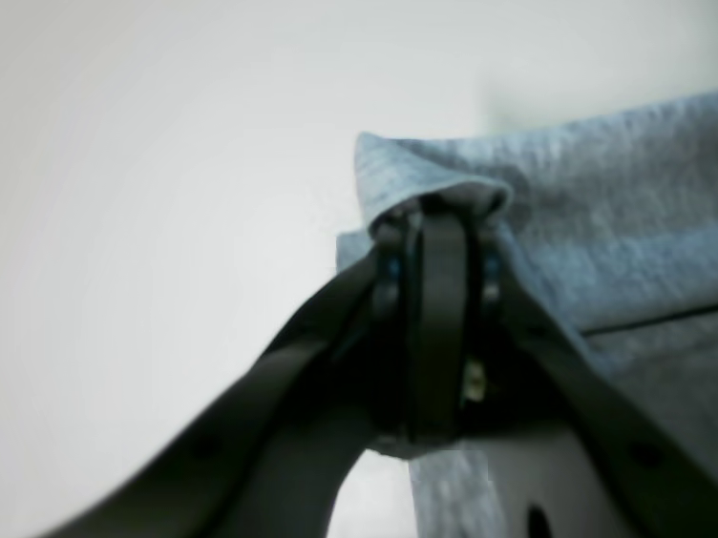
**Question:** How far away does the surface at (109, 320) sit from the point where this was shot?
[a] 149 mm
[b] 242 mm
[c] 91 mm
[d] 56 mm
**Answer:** b

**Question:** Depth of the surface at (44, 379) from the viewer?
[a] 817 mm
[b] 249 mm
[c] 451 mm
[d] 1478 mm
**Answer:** b

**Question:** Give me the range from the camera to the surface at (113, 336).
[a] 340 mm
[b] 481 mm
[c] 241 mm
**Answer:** c

